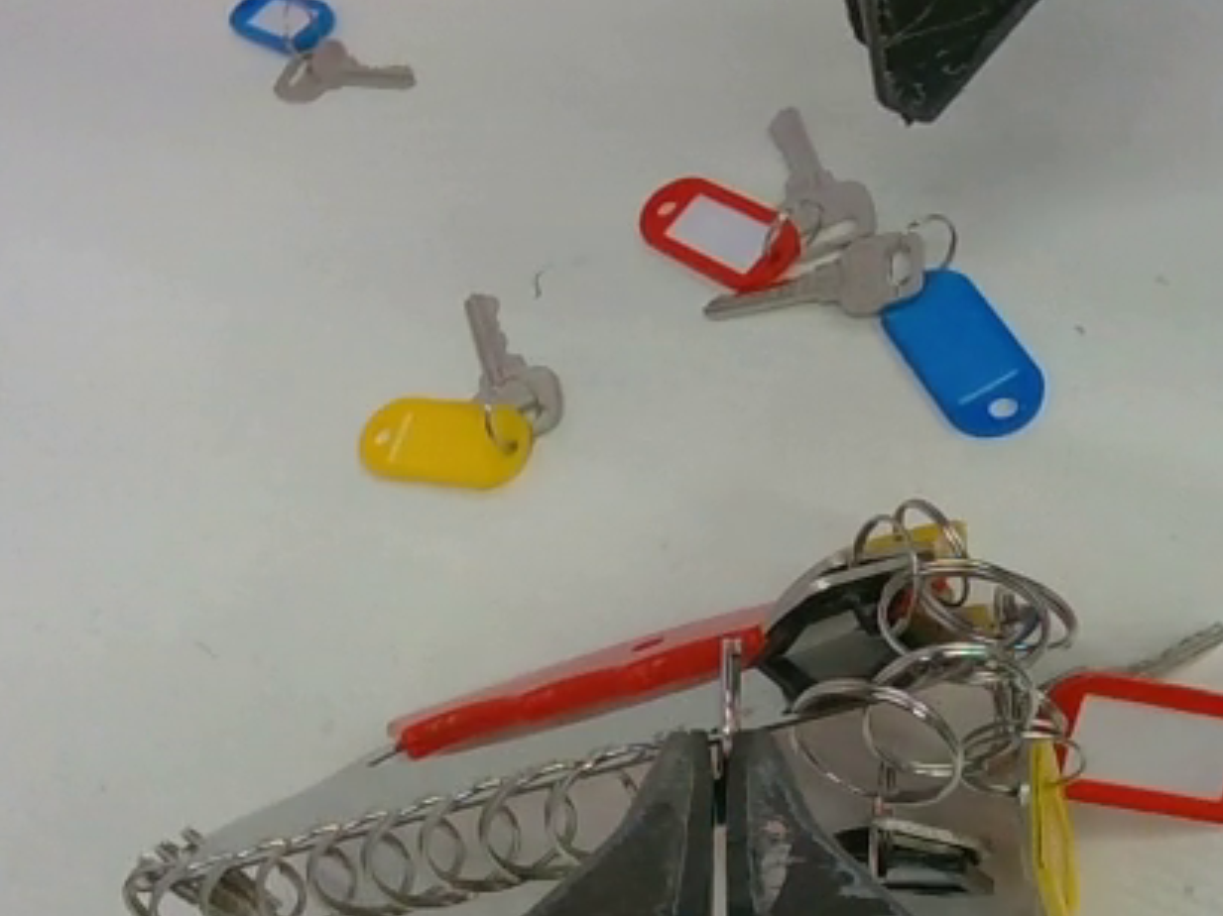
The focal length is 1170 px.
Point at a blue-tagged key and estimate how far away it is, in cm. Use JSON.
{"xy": [983, 382], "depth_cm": 24.7}
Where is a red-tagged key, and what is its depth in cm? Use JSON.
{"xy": [700, 221], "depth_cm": 29.1}
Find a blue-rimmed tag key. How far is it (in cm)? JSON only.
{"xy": [242, 19], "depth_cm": 38.9}
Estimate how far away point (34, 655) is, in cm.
29.0
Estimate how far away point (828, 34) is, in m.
0.312
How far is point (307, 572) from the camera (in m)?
0.278
